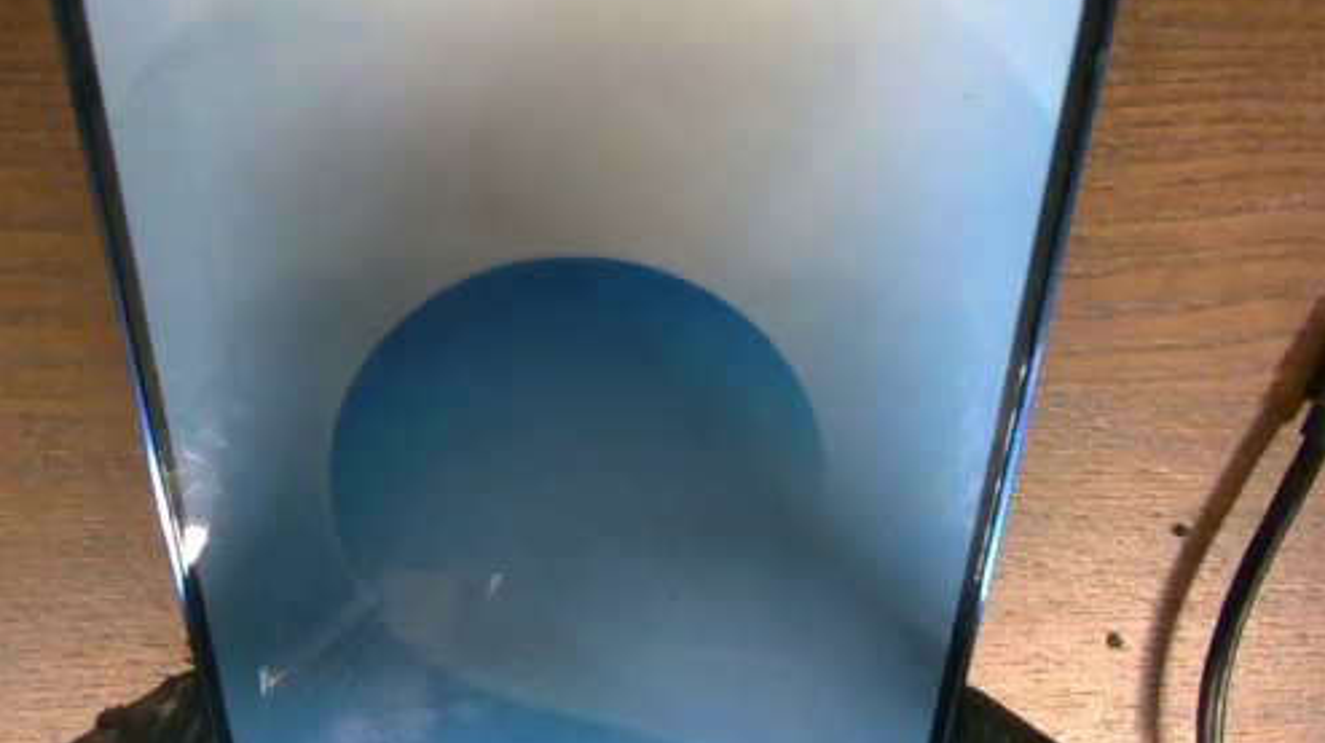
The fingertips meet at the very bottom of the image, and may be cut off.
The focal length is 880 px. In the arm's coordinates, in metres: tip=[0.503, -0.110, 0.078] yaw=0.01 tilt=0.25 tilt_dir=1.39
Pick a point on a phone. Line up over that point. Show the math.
Phone: at (583, 207)
Going straight down, the gripper lands at: (591, 728)
Gap right in the picture ≈ -0.001 m
Gap up in the picture ≈ 0.055 m
Picture right, in the arm's axes = (cos(yaw), sin(yaw)) = (cos(0.01), sin(0.01)) = (1.000, 0.010)
Picture up, in the arm's axes = (-sin(yaw), cos(yaw)) = (-0.010, 1.000)
Move = gap right × picture right + gap up × picture up = -0.001 × (1.000, 0.010) + 0.055 × (-0.010, 1.000) = (-0.002, 0.055) m
Target = tip + move = (0.503, -0.110) + (-0.002, 0.055) = (0.501, -0.055) m
Distance to move = √((-0.002)² + 0.055²) = 0.055 m
Already lined up (within 0.02 m)? 0.055 ≥ 0.02, so no
